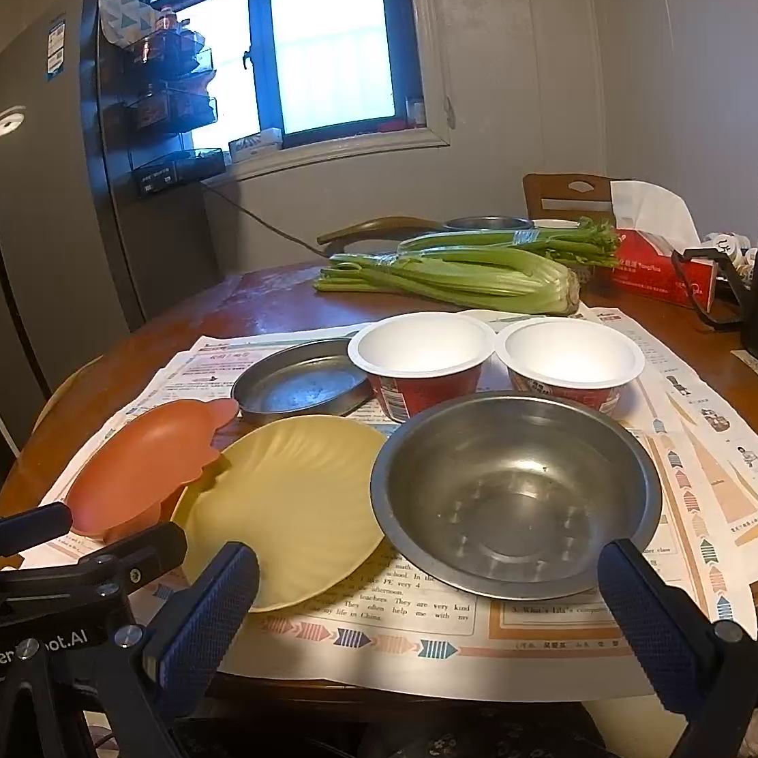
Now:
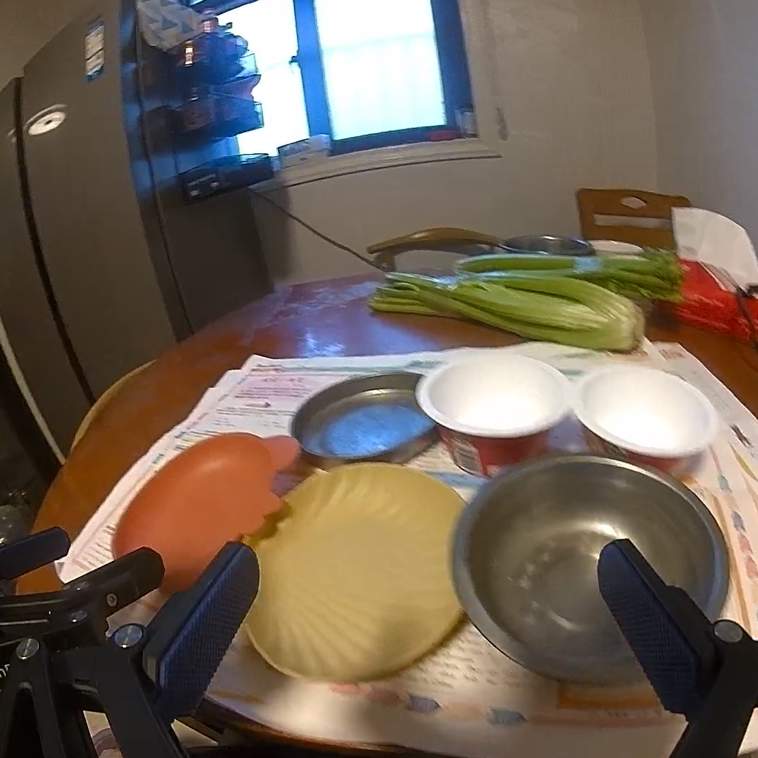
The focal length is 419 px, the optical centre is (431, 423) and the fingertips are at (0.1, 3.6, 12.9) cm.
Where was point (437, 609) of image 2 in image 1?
[364, 544]
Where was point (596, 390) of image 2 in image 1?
[521, 336]
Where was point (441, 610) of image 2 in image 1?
[368, 544]
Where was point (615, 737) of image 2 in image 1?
[556, 668]
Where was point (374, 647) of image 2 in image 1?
[303, 583]
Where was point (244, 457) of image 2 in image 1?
[188, 421]
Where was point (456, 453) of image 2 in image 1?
[386, 403]
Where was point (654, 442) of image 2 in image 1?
[579, 378]
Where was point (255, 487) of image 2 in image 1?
[197, 446]
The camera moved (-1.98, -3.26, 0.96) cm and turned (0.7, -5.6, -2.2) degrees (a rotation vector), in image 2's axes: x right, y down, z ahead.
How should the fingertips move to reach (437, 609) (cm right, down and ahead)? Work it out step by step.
Same point in image 1: (364, 544)
Lens distortion: too large to triangulate
Estimated depth ≈ 20.2 cm
Right of the camera ≈ 0.3 cm
Down from the camera ≈ 9.6 cm
From the fingertips = (right, down, depth) - fingertips = (0.3, 9.6, 20.2) - (0.1, 3.6, 12.9) = (0.2, 6.0, 7.3) cm
Between the fingers? no
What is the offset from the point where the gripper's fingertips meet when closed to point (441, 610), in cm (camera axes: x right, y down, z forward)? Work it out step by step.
Same point in image 1: (368, 544)
Lens distortion: too large to triangulate
Estimated depth ≈ 19.8 cm
Right of the camera ≈ 0.5 cm
Down from the camera ≈ 9.5 cm
From the fingertips = (right, down, depth) - fingertips = (0.5, 9.5, 19.8) - (0.1, 3.6, 12.9) = (0.4, 5.9, 6.9) cm
Between the fingers? no
